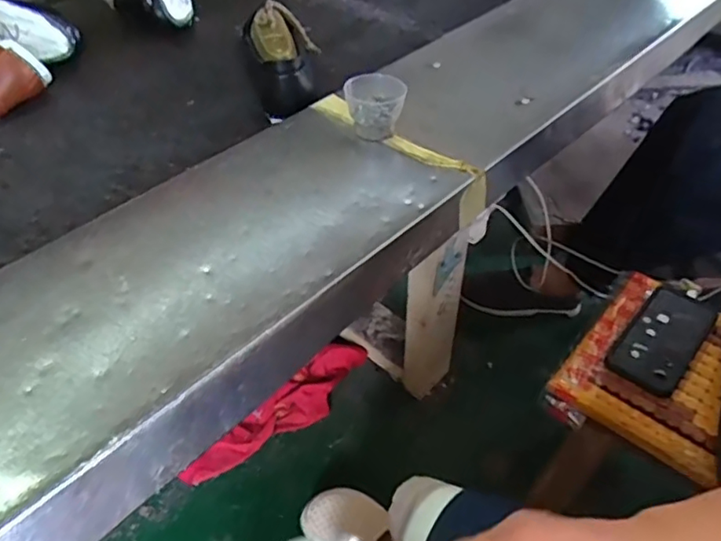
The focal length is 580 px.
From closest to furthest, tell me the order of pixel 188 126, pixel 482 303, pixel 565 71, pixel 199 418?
pixel 199 418 → pixel 188 126 → pixel 565 71 → pixel 482 303

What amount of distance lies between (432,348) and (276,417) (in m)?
0.350

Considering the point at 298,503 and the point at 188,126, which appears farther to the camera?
the point at 298,503

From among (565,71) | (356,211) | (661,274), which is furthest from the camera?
(661,274)

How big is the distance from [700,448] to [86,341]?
62.0 cm

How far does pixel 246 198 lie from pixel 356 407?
73.8 cm

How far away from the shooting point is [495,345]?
4.231 feet

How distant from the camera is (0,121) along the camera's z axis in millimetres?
736

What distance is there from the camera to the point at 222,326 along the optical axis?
1.487ft

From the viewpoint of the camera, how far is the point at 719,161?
39.19 inches

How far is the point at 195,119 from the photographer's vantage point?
0.738m

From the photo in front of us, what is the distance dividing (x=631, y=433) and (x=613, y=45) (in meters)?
0.547

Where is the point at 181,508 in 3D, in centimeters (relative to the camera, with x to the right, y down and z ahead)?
(-32.5, 43.0, 104.7)

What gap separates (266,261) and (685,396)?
0.507 meters

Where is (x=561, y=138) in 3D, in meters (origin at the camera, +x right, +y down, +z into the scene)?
(0.231, -0.152, 0.665)

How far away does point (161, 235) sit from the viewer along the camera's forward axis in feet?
1.688

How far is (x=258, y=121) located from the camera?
28.34 inches

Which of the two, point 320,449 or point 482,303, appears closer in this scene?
point 320,449

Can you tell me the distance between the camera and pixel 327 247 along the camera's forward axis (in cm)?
50.8

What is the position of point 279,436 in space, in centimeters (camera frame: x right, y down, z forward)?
(-16.1, 33.1, 115.7)

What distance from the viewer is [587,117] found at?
2.302 feet

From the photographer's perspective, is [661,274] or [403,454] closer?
[661,274]

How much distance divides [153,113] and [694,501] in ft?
2.294
